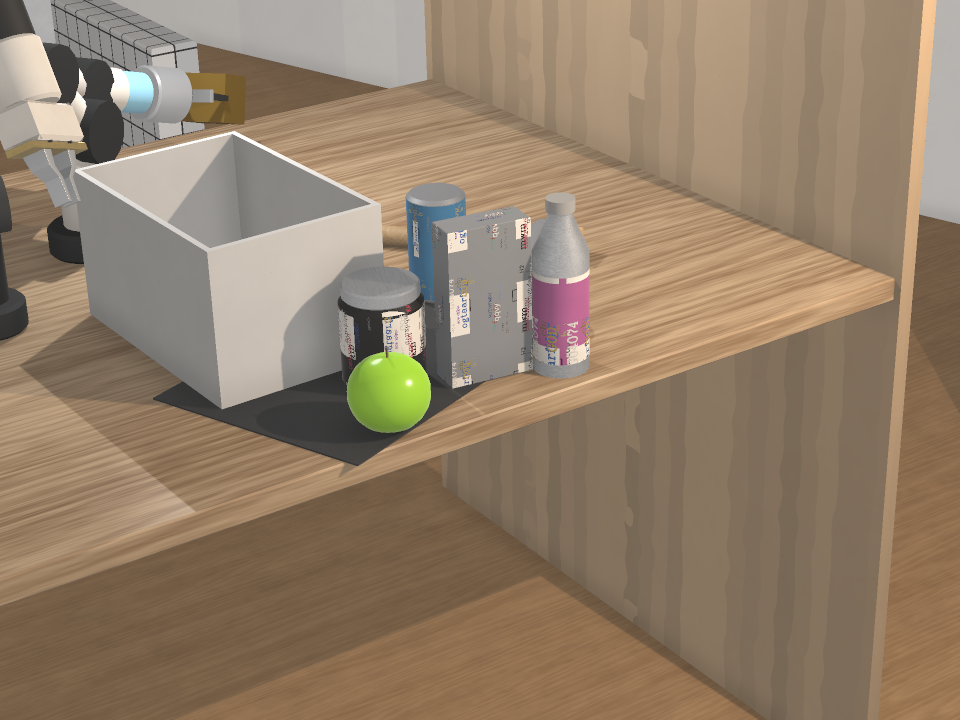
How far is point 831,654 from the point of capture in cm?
243.3

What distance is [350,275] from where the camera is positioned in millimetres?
1912

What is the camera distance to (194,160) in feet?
6.950

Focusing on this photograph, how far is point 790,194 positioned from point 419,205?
0.481m

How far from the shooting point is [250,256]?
1.851 metres

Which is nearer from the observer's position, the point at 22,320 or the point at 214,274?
the point at 214,274

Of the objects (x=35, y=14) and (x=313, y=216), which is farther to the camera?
(x=35, y=14)

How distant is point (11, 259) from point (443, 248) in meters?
0.663

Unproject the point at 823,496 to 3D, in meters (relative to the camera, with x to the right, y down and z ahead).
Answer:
(0.429, 0.170, 2.362)

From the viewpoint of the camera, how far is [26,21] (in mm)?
1495

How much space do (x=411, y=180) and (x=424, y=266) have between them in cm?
40.9

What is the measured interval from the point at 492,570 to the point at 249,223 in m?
0.968

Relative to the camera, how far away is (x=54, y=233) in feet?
7.378

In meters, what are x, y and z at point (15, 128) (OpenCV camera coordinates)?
(-0.360, -0.179, 1.466)

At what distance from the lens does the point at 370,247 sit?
1935 mm

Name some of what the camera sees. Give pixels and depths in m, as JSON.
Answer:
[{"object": "box", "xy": [483, 296], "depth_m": 1.895}, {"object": "bottle", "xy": [560, 292], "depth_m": 1.900}]

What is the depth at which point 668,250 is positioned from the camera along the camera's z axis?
2.244 m

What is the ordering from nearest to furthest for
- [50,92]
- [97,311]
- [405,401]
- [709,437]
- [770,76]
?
1. [50,92]
2. [405,401]
3. [97,311]
4. [770,76]
5. [709,437]
